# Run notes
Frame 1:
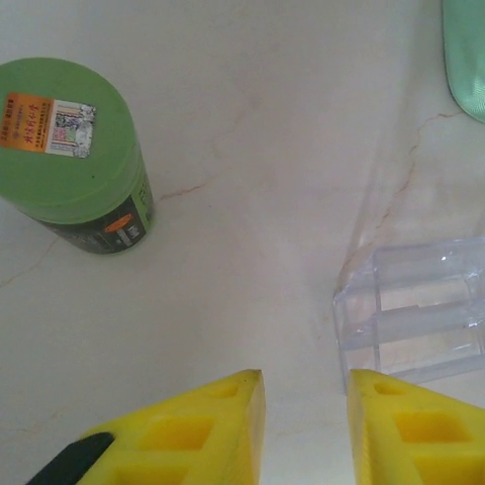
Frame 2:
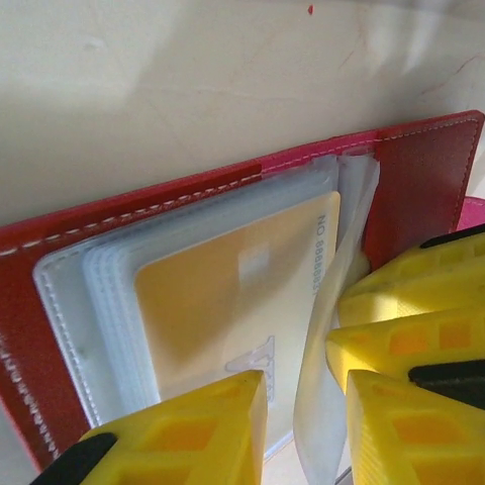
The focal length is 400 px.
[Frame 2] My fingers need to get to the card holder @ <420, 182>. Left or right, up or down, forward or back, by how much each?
right: 4.0cm / up: 3.1cm / forward: 6.3cm
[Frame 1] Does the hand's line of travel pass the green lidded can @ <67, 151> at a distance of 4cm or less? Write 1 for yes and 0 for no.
0
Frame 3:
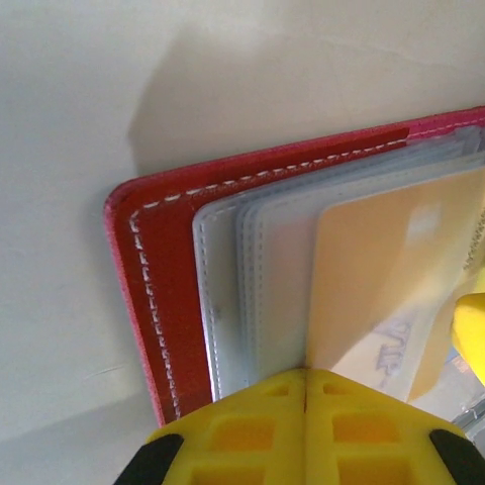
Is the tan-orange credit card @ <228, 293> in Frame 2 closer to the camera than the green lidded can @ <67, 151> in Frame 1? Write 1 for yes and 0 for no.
1
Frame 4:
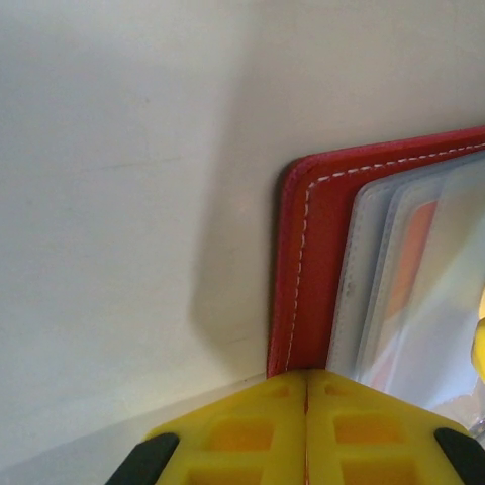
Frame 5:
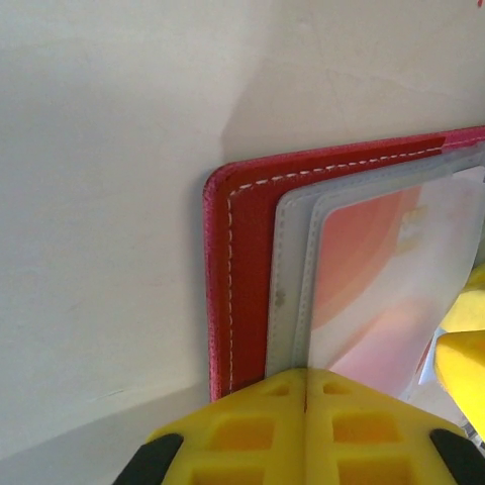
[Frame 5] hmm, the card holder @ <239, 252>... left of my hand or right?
left
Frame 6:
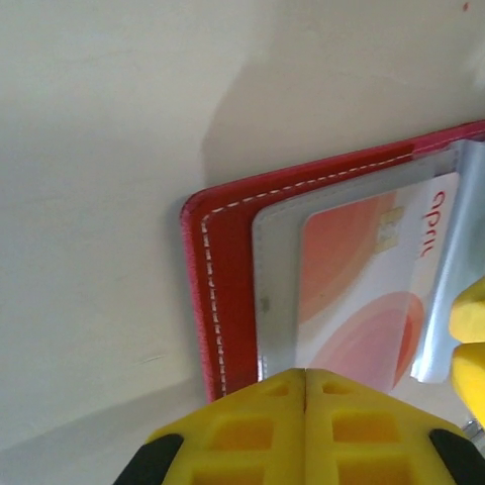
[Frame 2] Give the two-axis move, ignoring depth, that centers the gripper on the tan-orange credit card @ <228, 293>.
left: 1.7cm / up: 2.4cm
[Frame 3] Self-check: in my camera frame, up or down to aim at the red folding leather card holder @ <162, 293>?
up
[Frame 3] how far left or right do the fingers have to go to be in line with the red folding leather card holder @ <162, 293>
left: 2.4cm
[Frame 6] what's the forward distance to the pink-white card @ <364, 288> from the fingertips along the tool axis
roughly 2.0cm
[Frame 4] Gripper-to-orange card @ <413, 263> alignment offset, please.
right: 2.3cm / up: 3.0cm
